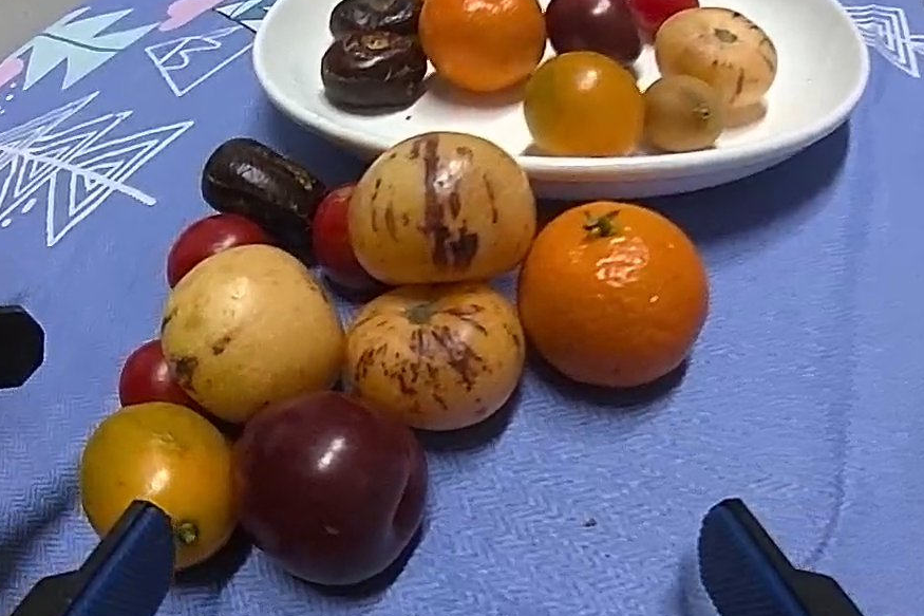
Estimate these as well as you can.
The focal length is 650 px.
Pretend the robot grabs the dark plum and brings it to the yellow tomato near (155, 479). Does the gripper carry it left or right in the frame? Left
Quick check: is the dark plum too wide for fingers that open to 5.1 centimeters? Yes or no? No
